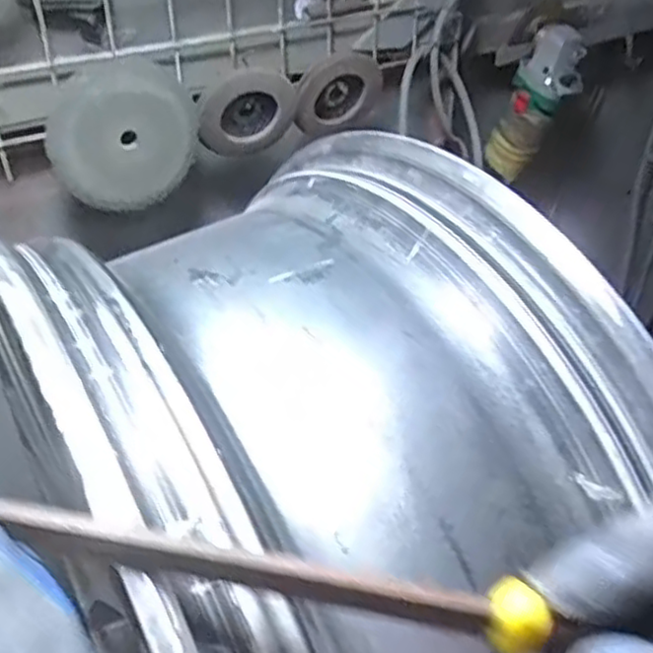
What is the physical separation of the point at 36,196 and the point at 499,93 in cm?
54.0

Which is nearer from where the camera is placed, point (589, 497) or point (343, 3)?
point (589, 497)

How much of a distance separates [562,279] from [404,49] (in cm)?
45.5

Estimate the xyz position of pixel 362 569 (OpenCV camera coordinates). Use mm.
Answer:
(14, 92, 272)

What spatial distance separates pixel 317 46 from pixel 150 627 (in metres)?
0.569

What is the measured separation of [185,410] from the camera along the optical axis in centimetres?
26.4

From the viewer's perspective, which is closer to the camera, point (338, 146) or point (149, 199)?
point (338, 146)

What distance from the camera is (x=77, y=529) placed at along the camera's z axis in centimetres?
20.4

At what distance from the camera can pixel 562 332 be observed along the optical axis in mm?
322

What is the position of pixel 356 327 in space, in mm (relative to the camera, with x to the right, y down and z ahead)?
(14, 1, 329)

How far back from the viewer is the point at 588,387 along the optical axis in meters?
0.312

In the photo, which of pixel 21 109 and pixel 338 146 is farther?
pixel 21 109

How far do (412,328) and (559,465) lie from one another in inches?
3.39

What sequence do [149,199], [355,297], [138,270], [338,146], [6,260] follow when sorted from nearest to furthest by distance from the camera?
[6,260] < [355,297] < [138,270] < [338,146] < [149,199]

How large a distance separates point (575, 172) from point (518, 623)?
108.4 centimetres

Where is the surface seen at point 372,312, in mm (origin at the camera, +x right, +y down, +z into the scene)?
(22, -7, 335)

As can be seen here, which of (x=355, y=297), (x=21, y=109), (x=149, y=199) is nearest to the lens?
(x=355, y=297)

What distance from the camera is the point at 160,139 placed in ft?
1.995

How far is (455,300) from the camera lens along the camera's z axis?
0.334m

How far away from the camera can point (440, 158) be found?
1.235ft

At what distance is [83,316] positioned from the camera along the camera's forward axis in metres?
0.289

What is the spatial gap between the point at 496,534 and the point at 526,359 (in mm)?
78

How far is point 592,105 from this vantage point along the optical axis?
105.4cm
